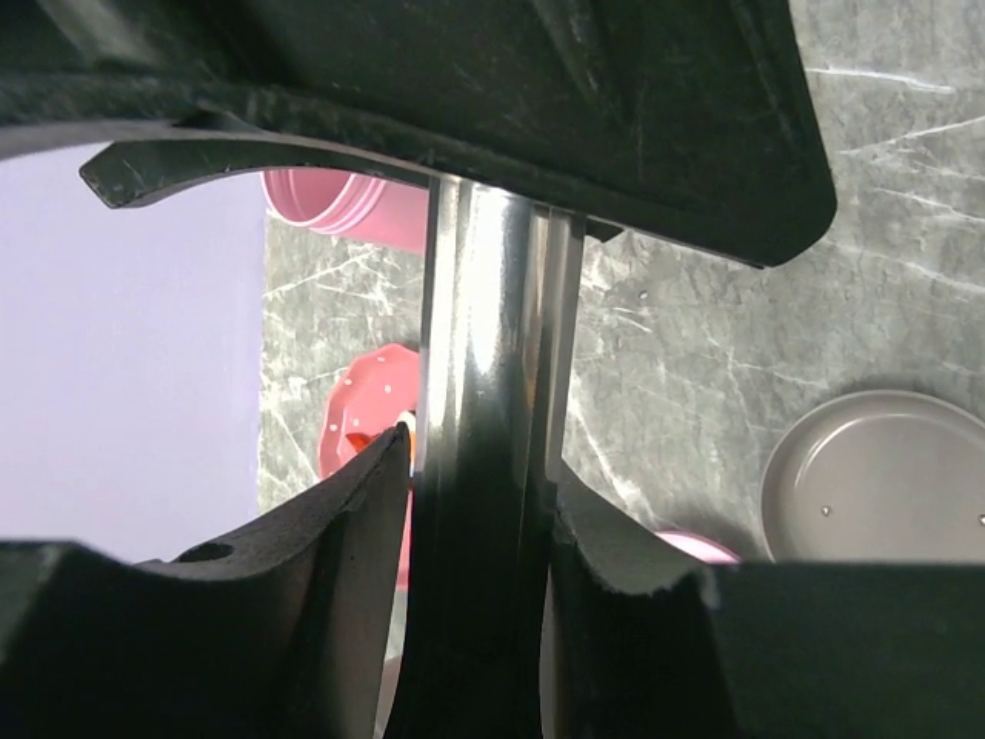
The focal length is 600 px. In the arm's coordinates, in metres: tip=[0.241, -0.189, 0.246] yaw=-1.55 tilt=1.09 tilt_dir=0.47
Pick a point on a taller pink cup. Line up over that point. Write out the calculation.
Taller pink cup: at (296, 199)
Where the gripper would land: (761, 423)
Gap right in the picture: about -0.230 m
Gap up in the picture: about 0.134 m
Picture right, in the arm's axes = (cos(yaw), sin(yaw)) = (cos(-1.55), sin(-1.55)) = (0.021, -1.000)
Picture up, in the arm's axes = (-sin(yaw), cos(yaw)) = (1.000, 0.021)
Move = gap right * picture right + gap up * picture up = -0.230 * (0.021, -1.000) + 0.134 * (1.000, 0.021) = (0.129, 0.233) m
Goal = tip + move = (0.241, -0.189) + (0.129, 0.233) = (0.370, 0.044) m
Length of the move = sqrt(0.129^2 + 0.233^2) = 0.266 m
Lined up to begin with (within 0.02 m)? 0.266 >= 0.02, so no
